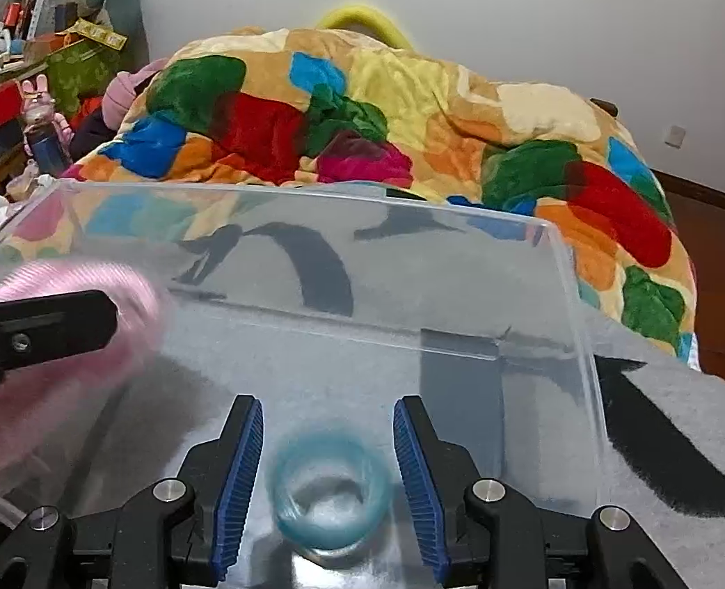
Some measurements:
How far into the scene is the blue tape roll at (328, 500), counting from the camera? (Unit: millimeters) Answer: 144 millimeters
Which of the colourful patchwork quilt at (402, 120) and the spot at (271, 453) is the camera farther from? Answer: The colourful patchwork quilt at (402, 120)
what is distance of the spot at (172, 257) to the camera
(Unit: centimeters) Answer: 20.9 centimeters
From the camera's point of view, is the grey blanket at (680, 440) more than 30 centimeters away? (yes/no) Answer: No
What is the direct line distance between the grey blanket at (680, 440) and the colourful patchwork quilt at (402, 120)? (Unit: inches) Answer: 24.2 inches
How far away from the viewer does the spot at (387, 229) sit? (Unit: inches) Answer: 7.0 inches
